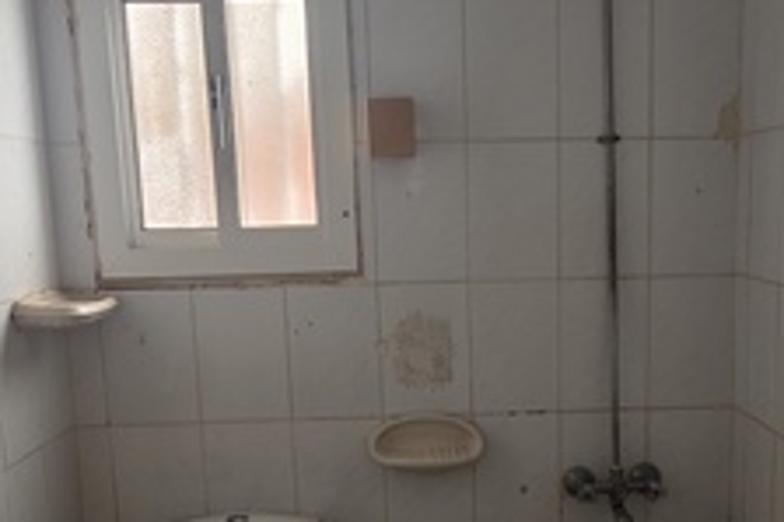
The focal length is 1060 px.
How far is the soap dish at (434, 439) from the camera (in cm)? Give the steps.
Opposite edges: (370, 447), (484, 441)
Actual size ≈ 25.1 cm
Size in the image = √((484 − 370)² + (447 − 441)²) = 114 px
Depth = focal length × actual size ÷ size in the image = 1060 × 25.1 ÷ 114 = 233.4 cm
